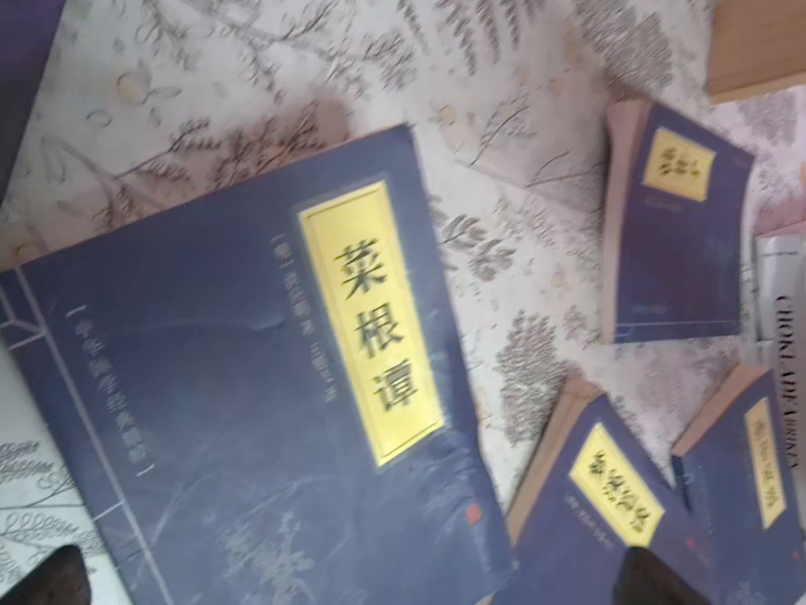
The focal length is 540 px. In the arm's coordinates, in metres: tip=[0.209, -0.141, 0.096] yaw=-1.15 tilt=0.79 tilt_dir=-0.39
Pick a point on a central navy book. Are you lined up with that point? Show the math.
Central navy book: pixel (235, 346)
Going straight down, the gripper lands at: (185, 462)
Gap right in the image ≈ 0.013 m
Gap up in the image ≈ 0.032 m
Image right, in the arm's axes = (cos(yaw), sin(yaw)) = (cos(-1.15), sin(-1.15)) = (0.408, -0.913)
Image up, in the arm's axes = (-sin(yaw), cos(yaw)) = (0.913, 0.408)
Move = gap right × image right + gap up × image up = 0.013 × (0.408, -0.913) + 0.032 × (0.913, 0.408) = (0.035, 0.001) m
Goal = tip + move = (0.209, -0.141) + (0.035, 0.001) = (0.244, -0.140) m
Distance to move = √(0.035² + 0.001²) = 0.035 m
Lined up (within 0.02 m)? 0.035 ≥ 0.02, so no
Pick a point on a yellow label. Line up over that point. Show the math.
Yellow label: pixel (353, 229)
Going straight down, the gripper lands at: (185, 462)
Gap right in the image ≈ 0.049 m
Gap up in the image ≈ 0.068 m
Image right, in the arm's axes = (cos(yaw), sin(yaw)) = (cos(-1.15), sin(-1.15)) = (0.408, -0.913)
Image up, in the arm's axes = (-sin(yaw), cos(yaw)) = (0.913, 0.408)
Move = gap right × image right + gap up × image up = 0.049 × (0.408, -0.913) + 0.068 × (0.913, 0.408) = (0.082, -0.017) m
Goal = tip + move = (0.209, -0.141) + (0.082, -0.017) = (0.291, -0.158) m
Distance to move = √(0.082² + (-0.017)²) = 0.084 m
Lined up before the move (within 0.02 m)? 0.084 ≥ 0.02, so no
